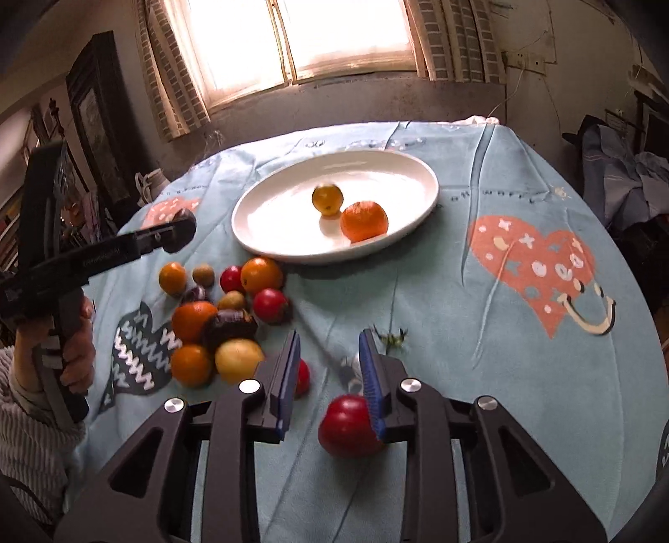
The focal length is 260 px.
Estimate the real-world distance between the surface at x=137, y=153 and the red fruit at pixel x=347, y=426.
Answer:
Roughly 189.0 cm
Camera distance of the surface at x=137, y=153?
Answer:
Roughly 120.3 cm
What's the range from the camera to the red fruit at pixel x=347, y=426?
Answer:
Roughly 11.0 cm
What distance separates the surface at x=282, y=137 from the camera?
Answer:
Roughly 66.2 cm
